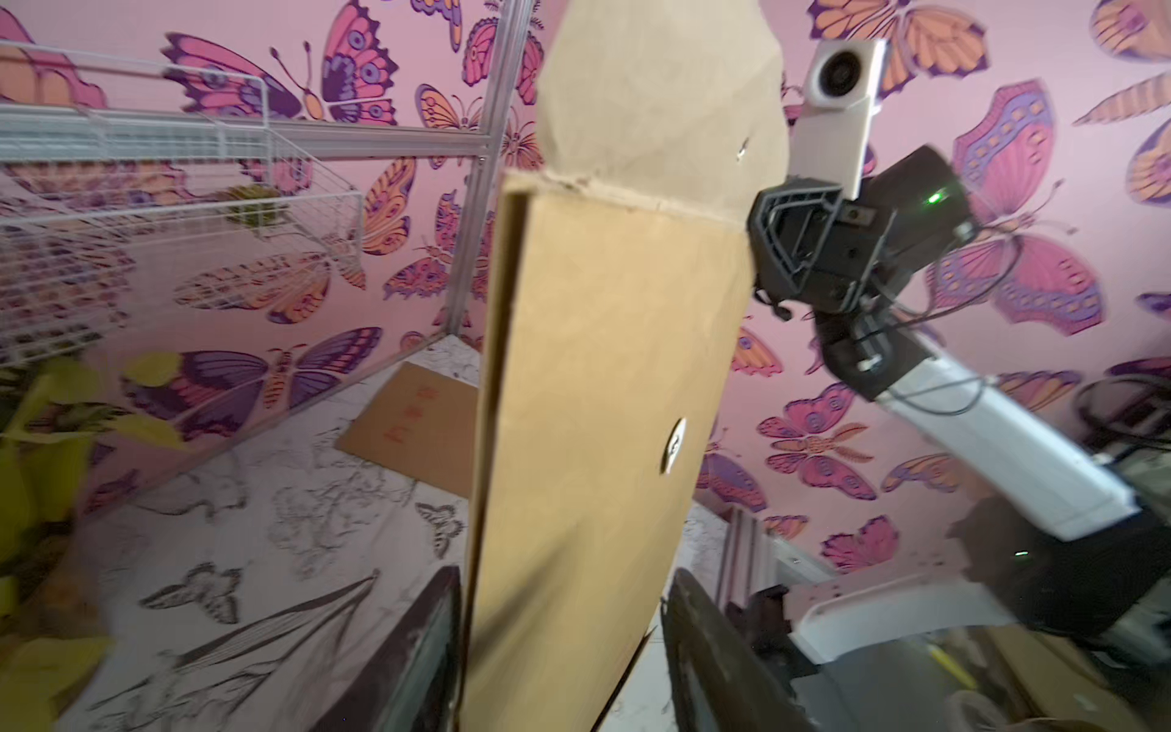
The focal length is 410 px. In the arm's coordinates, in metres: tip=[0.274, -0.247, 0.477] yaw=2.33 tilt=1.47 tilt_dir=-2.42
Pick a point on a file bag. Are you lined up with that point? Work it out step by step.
File bag: at (602, 380)
Spot straight below the gripper: (550, 622)
Error right in the picture ≈ -0.006 m (as if seen from straight overhead; perspective puts the point's pixel right of the landing spot)
Error up in the picture ≈ 0.018 m
Picture right, in the arm's axes = (cos(yaw), sin(yaw)) = (cos(2.33), sin(2.33)) = (-0.688, 0.725)
Picture up, in the arm's axes = (-sin(yaw), cos(yaw)) = (-0.725, -0.688)
Move = error right × picture right + error up × picture up = -0.006 × (-0.688, 0.725) + 0.018 × (-0.725, -0.688) = (-0.009, -0.017) m
New position = tip + move = (0.274, -0.247) + (-0.009, -0.017) = (0.265, -0.264) m
Distance to move = √((-0.009)² + (-0.017)²) = 0.019 m
Lined up (within 0.02 m)? 0.019 < 0.02, so yes
